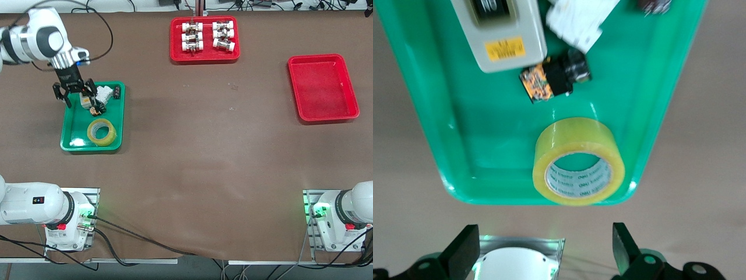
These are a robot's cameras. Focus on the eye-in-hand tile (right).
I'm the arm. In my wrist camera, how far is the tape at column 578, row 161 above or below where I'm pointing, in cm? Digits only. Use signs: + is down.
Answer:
-2.0
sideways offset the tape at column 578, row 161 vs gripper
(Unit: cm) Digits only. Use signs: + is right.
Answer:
3.5
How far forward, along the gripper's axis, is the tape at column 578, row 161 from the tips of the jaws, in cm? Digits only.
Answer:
16.2
